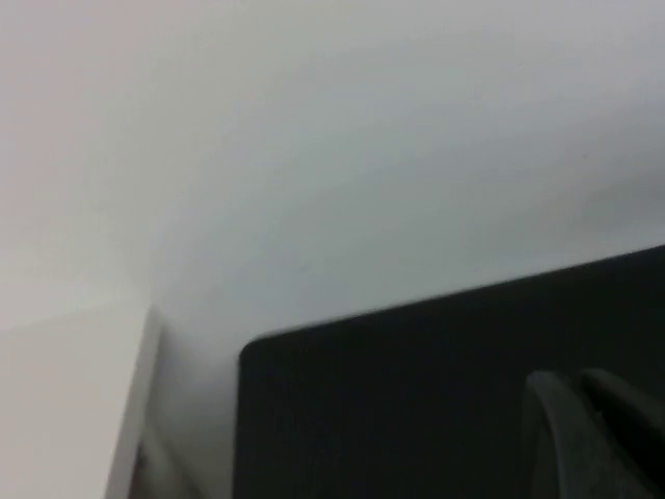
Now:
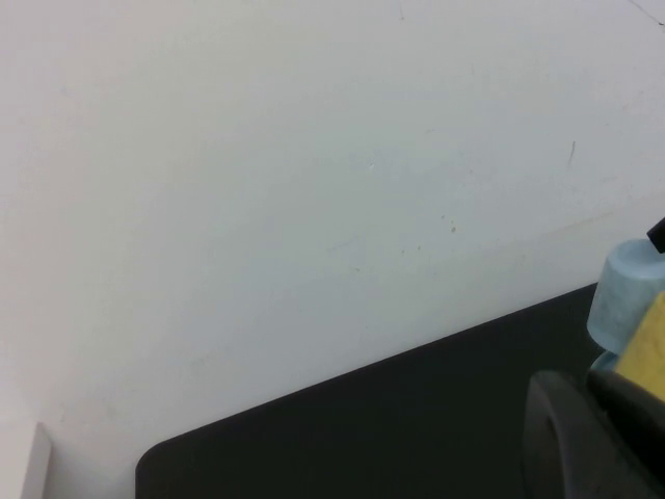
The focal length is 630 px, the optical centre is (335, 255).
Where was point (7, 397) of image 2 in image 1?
[124, 278]
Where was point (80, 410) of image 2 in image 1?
[190, 295]
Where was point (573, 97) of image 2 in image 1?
out of view
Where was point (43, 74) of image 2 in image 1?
out of view
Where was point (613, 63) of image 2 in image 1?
out of view
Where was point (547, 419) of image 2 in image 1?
on the gripper
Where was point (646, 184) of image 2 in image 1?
out of view
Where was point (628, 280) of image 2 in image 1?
out of view
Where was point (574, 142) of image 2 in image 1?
out of view
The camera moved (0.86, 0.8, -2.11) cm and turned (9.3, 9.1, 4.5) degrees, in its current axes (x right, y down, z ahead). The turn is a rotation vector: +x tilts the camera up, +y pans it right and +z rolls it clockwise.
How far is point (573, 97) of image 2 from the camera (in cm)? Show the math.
Match in image 1: out of view, so can't triangulate
Estimated depth ≈ 65.3 cm
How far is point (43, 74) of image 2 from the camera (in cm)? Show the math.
Match in image 1: out of view, so can't triangulate
Estimated depth ≈ 50.2 cm
